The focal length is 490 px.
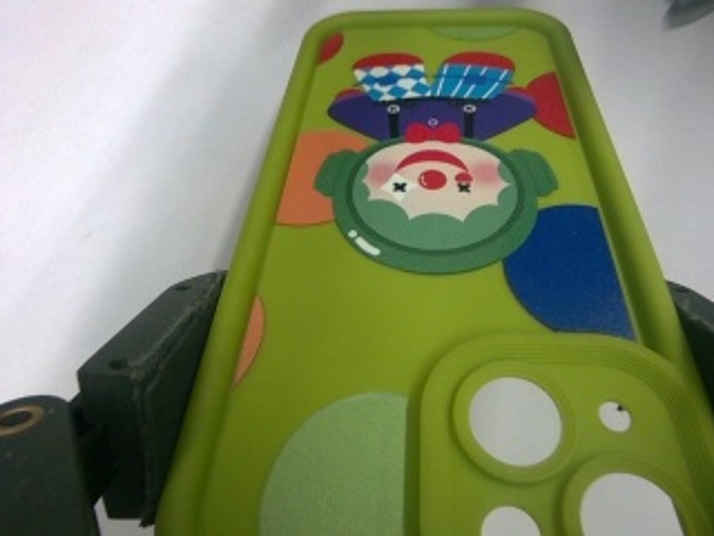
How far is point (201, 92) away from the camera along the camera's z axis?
0.678 feet

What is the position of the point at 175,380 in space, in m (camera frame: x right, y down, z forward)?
(-0.025, 0.016, 0.068)

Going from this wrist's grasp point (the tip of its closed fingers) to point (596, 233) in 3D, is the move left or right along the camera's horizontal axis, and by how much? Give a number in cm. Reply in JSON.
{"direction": "right", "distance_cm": 2.6}

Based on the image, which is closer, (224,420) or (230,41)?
(224,420)

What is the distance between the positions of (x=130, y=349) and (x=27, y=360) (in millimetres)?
126

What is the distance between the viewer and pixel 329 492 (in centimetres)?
6.2

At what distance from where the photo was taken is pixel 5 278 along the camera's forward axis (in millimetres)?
175

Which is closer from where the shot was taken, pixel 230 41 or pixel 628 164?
pixel 628 164

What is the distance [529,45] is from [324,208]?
2.91 inches

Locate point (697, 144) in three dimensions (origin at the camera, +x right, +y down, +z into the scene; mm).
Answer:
(146, -53, 199)

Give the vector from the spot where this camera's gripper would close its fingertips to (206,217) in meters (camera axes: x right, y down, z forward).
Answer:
(-0.071, -0.026, 0.071)

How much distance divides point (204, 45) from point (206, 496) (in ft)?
0.67

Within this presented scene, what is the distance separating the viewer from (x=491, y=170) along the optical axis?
0.09 m

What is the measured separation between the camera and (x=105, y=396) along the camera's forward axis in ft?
0.20

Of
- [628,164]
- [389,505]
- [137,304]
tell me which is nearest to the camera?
[389,505]

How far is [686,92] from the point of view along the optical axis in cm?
21.0

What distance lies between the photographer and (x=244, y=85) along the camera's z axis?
20.8 cm

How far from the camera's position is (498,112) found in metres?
0.10

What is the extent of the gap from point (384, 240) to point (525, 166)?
1.25 inches

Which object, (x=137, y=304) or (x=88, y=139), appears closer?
(x=137, y=304)

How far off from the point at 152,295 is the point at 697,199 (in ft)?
0.70

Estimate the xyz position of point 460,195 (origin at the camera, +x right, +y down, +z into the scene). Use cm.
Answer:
(1.9, -1.3, 8.9)

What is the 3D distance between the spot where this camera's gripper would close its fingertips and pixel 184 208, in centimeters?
11.2

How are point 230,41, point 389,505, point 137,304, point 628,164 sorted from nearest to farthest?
point 389,505
point 137,304
point 628,164
point 230,41

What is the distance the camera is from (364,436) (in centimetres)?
6.6

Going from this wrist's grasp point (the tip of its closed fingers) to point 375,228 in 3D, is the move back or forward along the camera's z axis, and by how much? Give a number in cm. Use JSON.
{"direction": "back", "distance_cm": 2.6}
